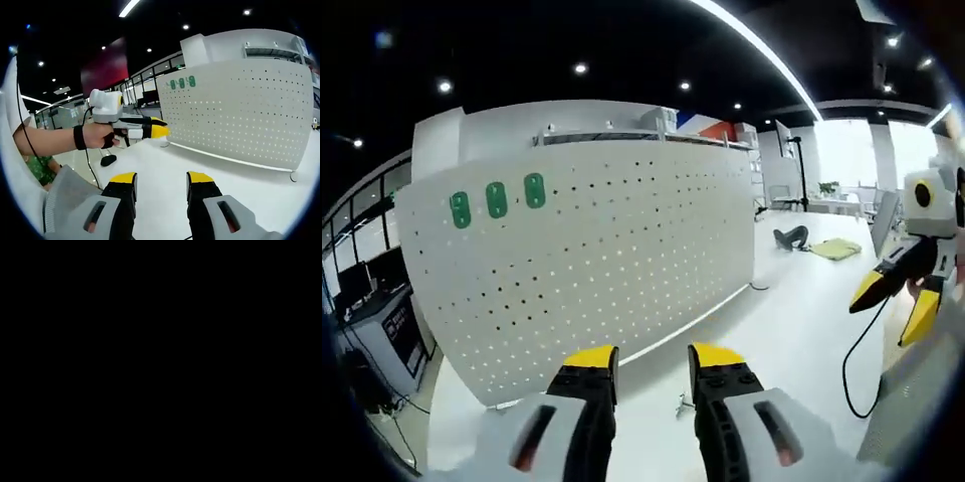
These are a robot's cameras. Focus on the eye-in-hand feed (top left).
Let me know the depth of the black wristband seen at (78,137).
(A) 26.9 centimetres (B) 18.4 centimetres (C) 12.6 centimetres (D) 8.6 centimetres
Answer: B
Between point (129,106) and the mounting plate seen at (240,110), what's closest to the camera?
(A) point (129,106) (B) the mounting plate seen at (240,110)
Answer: B
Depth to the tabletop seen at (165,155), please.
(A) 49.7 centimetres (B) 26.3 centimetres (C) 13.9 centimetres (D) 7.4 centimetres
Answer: A
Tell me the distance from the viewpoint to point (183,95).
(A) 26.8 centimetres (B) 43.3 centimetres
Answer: B
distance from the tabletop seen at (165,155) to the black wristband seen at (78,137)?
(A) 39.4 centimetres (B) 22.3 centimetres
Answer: A
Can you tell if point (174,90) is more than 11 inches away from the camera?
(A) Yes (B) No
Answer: A
